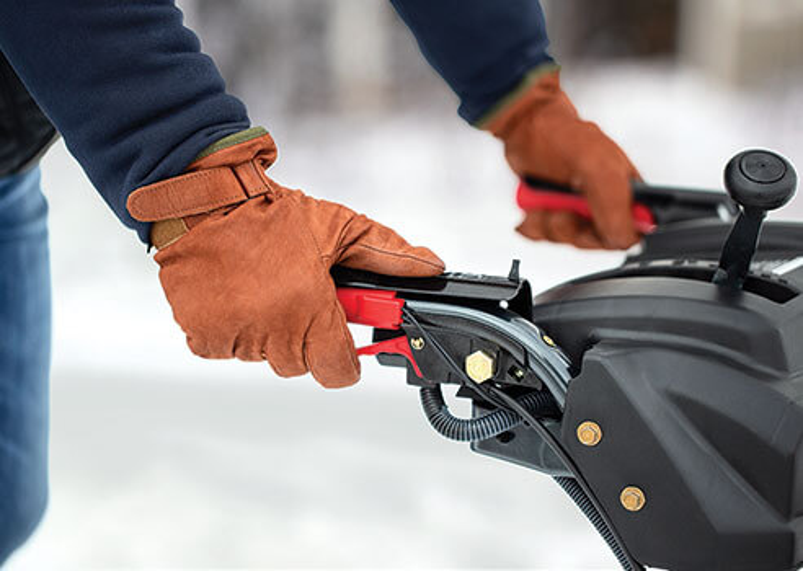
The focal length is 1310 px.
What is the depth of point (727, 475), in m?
0.800
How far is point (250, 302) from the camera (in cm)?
85.3
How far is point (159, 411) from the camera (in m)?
1.398
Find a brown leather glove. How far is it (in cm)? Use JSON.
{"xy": [265, 260], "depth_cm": 85.5}
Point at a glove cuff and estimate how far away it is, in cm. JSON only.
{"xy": [527, 101], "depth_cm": 117.8}
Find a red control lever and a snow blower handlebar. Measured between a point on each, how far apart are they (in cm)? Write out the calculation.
Red control lever: at (573, 204), depth: about 119.9 cm
Snow blower handlebar: at (643, 203), depth: about 118.3 cm
Offset across the image: about 6.1 cm
Depth offset = 119.9 - 118.3 = 1.6 cm
Distance = sqrt(offset across the image^2 + depth offset^2) = sqrt(6.1^2 + 1.6^2) = 6.3 cm
